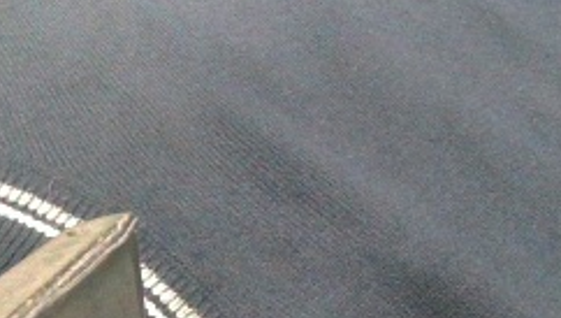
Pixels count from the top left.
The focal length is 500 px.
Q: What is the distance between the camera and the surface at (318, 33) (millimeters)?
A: 206 millimeters
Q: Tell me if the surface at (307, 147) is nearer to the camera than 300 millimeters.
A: Yes
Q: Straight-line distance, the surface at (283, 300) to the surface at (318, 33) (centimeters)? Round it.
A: 12 centimeters
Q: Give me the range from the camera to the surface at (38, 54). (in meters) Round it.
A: 0.18 meters
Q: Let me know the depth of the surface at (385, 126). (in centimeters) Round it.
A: 18 centimeters
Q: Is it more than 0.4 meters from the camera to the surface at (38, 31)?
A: No
